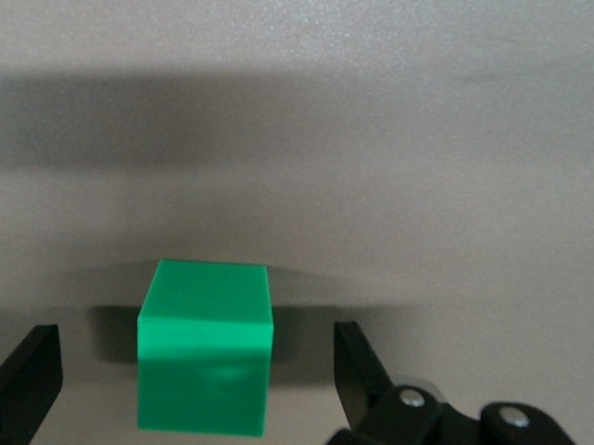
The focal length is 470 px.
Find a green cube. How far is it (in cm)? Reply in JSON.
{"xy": [206, 324], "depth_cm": 12.0}
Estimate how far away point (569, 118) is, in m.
0.135
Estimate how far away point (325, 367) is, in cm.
15.8
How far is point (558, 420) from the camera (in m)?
0.160
